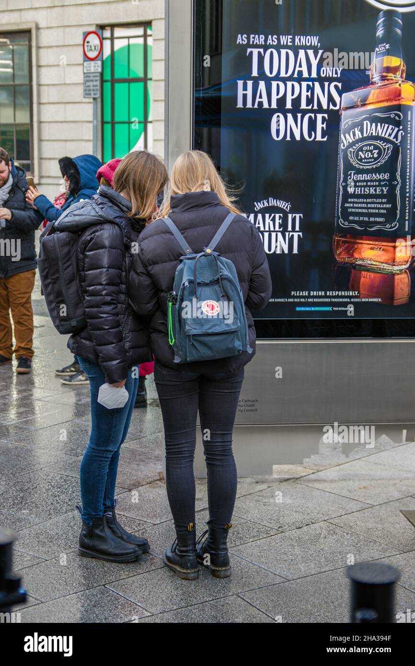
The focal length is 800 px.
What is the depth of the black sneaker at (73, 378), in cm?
736.3
